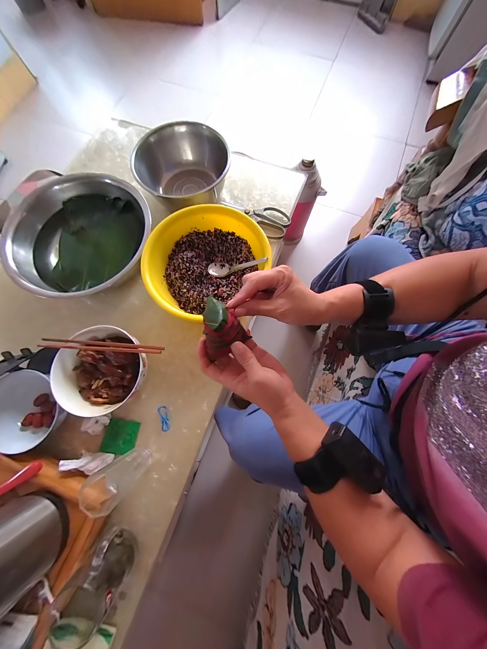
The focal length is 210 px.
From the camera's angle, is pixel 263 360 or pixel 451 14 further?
pixel 451 14

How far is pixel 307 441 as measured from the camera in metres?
0.253

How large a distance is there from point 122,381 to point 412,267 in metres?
0.537

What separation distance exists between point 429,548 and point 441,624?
84mm

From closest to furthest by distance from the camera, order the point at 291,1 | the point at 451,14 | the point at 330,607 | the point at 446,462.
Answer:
the point at 446,462 < the point at 330,607 < the point at 451,14 < the point at 291,1

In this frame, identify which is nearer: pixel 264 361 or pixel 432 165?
pixel 264 361

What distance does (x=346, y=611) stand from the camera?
388mm

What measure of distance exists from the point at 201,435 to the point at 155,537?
198 mm

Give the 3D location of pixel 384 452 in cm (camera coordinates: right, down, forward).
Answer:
(24.4, 22.2, 35.6)

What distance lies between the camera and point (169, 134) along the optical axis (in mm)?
541

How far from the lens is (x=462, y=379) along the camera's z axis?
8.82 inches

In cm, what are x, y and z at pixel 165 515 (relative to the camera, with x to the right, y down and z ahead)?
(-15.6, 38.6, 41.5)

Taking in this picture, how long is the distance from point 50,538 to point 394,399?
0.608 meters

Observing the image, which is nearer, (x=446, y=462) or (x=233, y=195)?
(x=446, y=462)

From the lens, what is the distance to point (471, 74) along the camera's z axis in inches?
21.19

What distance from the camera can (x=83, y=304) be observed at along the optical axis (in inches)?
20.76

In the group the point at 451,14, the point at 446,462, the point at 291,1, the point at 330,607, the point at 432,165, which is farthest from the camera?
the point at 291,1

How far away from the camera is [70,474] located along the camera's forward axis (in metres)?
0.394

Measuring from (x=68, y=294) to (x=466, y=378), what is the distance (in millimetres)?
659

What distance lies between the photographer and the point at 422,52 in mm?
1372

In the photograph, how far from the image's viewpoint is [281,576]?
1.622 feet

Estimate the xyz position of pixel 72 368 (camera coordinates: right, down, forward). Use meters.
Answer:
(-0.361, 0.092, 0.435)

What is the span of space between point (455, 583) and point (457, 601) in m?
0.013
